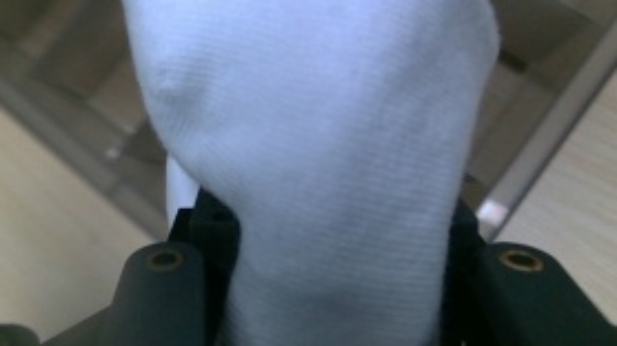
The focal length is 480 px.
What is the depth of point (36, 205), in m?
0.249
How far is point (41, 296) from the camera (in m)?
0.240
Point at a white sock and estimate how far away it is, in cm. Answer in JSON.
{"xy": [311, 25], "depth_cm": 7.1}
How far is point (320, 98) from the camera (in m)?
0.071
